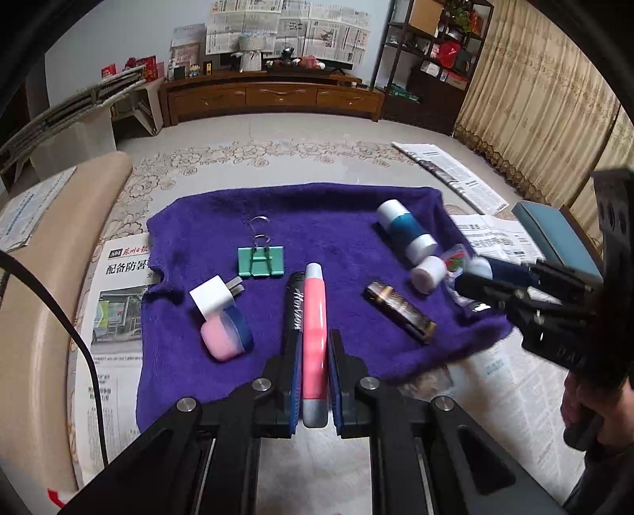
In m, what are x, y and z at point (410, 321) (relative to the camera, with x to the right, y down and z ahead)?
(0.088, 0.041, 0.205)

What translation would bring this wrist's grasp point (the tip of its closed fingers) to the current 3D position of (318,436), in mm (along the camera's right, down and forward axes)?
(4, 84, 21)

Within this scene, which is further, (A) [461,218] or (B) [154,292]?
(A) [461,218]

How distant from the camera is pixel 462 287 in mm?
144

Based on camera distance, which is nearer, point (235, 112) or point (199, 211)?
point (199, 211)

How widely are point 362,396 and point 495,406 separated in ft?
0.71

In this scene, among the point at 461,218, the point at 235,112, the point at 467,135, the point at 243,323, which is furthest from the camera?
the point at 467,135

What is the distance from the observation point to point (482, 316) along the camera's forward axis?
0.20 m

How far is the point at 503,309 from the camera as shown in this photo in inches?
4.53

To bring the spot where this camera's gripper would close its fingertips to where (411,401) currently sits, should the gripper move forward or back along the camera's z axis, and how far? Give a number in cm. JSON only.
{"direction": "back", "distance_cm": 5.7}

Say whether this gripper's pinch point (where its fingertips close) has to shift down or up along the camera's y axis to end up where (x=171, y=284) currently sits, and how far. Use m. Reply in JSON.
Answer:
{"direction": "up", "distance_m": 0.028}

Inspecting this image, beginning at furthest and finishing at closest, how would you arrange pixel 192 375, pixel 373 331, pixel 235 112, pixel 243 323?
pixel 235 112 → pixel 373 331 → pixel 243 323 → pixel 192 375

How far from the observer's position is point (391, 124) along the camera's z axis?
188.7cm

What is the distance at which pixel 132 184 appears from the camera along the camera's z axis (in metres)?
0.30

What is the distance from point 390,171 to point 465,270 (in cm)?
30.7

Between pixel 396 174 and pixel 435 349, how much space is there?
1.102ft

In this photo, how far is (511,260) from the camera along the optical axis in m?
0.30

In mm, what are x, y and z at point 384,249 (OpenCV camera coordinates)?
(81, -30, 266)

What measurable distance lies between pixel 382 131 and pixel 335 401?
2.12 metres

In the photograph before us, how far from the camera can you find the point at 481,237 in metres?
0.32

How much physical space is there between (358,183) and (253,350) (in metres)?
0.29

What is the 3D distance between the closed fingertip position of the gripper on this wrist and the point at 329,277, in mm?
108

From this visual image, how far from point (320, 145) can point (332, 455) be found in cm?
46.6

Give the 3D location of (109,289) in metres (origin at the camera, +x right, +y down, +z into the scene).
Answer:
(-0.217, 0.015, 0.192)

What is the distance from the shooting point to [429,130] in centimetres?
208.5

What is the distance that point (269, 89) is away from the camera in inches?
56.67

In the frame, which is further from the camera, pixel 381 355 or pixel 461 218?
pixel 461 218
